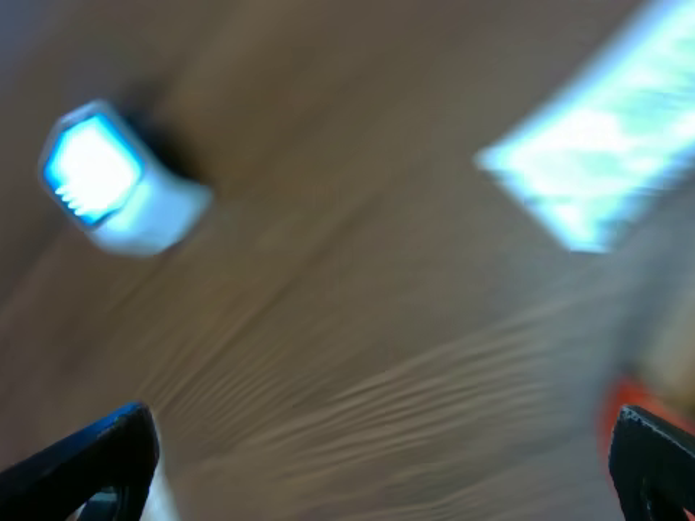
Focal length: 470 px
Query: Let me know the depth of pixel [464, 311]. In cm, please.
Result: Depth: 30.4 centimetres.
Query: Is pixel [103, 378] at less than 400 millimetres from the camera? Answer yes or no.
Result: No.
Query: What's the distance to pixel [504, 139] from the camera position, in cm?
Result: About 28.8 centimetres.
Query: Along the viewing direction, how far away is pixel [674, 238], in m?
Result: About 0.230 metres from the camera.
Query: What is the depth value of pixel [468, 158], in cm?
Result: 30.3 centimetres.
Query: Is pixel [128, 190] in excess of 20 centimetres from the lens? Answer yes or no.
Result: Yes.
